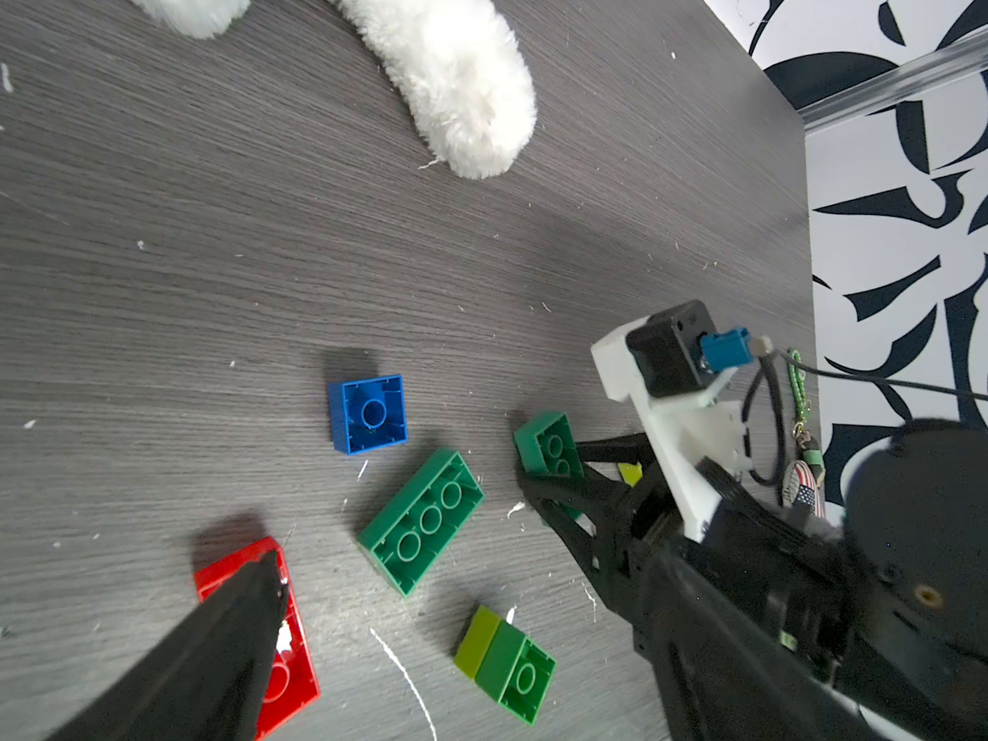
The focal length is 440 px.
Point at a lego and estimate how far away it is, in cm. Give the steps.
Position in the image: (405, 537)
Opposite edges: (398, 494), (449, 541)
Size in pixels = √((449 − 398)² + (541 − 494)²) = 69 px
Actual size ≈ 3.7 cm
Distance from the camera = focal length × actual size / size in pixels = 440 × 3.7 / 69 = 23.6 cm
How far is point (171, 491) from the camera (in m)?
0.180
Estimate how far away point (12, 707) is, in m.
0.149
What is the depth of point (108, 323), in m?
0.172
